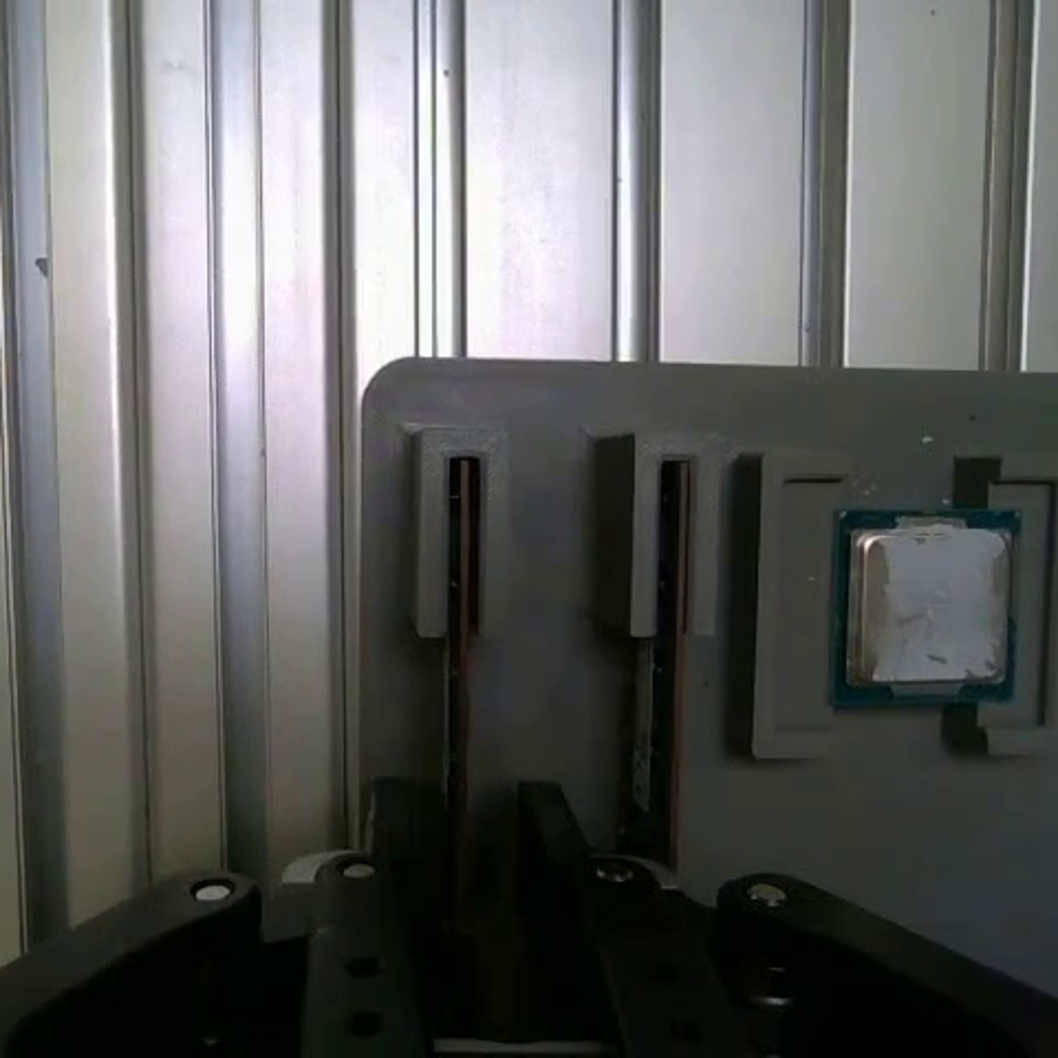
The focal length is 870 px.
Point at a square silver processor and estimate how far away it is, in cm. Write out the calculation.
Pixel: (926, 618)
Opposite edges: (929, 519), (929, 684)
Size in pixels = 684 - 519 = 165 px
Physical size ≈ 3.1 cm
Depth = focal length * physical size / size in pixels = 870 * 3.1 / 165 = 16.3 cm
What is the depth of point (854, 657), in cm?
16.2
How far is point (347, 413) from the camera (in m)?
0.170
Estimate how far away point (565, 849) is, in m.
0.123
